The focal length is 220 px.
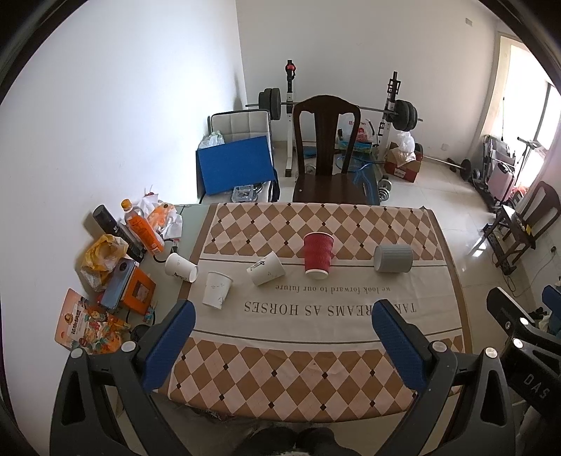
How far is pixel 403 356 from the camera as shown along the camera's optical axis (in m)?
0.08

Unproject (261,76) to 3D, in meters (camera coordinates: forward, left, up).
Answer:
(1.810, 0.214, 1.715)

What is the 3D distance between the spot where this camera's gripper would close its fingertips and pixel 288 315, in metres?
0.45

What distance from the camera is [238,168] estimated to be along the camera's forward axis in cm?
126.0

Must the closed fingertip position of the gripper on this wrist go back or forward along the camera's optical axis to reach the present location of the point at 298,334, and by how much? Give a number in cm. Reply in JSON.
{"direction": "forward", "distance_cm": 37.9}

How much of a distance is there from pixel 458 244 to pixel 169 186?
2251 millimetres

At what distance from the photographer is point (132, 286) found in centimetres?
48.8

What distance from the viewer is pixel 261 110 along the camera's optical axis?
1.22 metres

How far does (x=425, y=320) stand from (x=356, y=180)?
1519mm

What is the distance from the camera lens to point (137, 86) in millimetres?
522

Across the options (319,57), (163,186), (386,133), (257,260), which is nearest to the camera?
(257,260)

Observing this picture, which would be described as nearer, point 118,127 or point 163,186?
point 118,127

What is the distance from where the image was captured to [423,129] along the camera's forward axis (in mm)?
1999

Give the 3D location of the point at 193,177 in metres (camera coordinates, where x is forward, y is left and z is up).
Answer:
(1.175, 0.528, 0.362)

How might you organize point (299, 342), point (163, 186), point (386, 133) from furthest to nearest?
point (386, 133) → point (163, 186) → point (299, 342)

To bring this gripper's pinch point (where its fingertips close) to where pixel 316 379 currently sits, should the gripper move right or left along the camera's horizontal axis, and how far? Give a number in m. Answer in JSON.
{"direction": "right", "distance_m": 0.083}

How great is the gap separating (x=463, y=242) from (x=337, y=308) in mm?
1814

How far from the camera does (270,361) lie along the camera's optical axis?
1.538ft

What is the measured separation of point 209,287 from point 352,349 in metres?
0.41

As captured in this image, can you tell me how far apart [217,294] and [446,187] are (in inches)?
105.72

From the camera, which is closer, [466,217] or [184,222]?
[184,222]

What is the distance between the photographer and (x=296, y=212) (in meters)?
0.77

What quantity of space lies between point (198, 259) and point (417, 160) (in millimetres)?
2282

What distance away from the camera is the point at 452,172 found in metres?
2.20

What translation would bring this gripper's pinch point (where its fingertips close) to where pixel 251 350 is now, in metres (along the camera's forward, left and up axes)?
(0.357, 0.075, -0.249)

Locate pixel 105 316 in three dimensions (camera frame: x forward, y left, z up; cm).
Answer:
(45.1, 53.2, -23.7)

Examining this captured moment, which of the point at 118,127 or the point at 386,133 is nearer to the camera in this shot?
the point at 118,127
